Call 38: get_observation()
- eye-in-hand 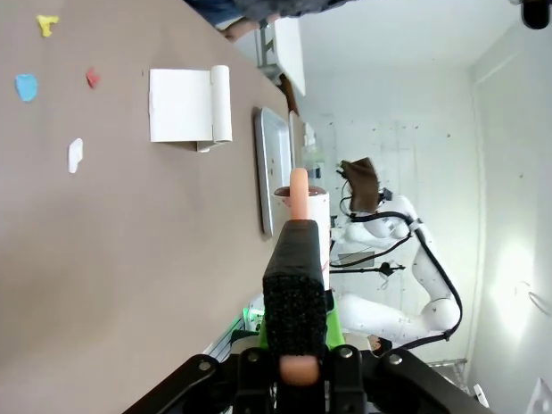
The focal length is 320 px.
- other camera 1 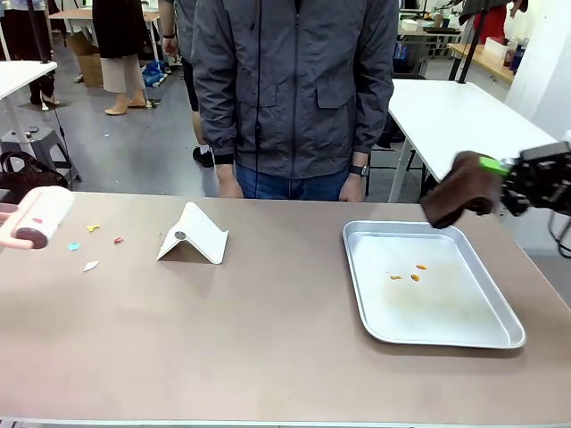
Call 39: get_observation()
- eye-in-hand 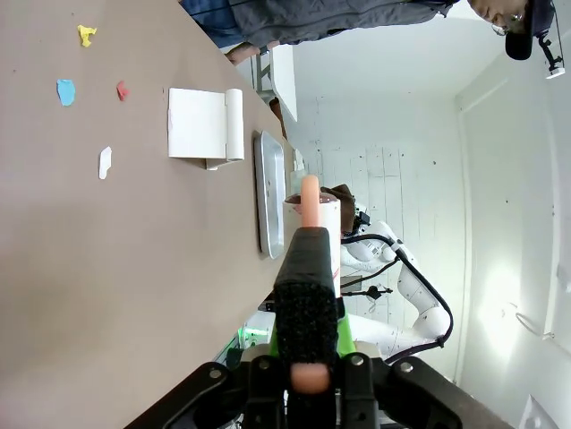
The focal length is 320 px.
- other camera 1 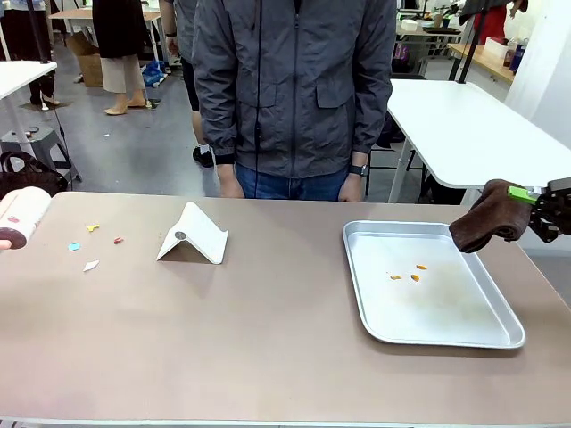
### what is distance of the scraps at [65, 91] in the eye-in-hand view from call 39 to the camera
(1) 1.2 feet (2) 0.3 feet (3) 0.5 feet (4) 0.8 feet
4

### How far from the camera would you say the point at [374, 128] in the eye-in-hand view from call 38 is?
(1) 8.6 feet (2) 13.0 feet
2

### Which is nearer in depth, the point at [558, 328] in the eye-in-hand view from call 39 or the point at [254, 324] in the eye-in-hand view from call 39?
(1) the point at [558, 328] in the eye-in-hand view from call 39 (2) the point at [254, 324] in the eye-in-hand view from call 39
2

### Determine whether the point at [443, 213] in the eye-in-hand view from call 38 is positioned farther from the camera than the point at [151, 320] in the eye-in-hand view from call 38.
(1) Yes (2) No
1

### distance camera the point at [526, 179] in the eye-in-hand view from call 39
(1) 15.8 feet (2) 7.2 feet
2

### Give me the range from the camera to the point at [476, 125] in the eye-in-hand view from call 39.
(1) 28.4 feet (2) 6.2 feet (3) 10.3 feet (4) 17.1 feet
3

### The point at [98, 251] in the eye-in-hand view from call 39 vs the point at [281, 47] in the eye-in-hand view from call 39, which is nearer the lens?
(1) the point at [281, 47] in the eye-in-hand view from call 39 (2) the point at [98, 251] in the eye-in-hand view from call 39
2

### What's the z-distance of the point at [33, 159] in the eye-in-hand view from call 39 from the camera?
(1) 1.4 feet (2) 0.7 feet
2

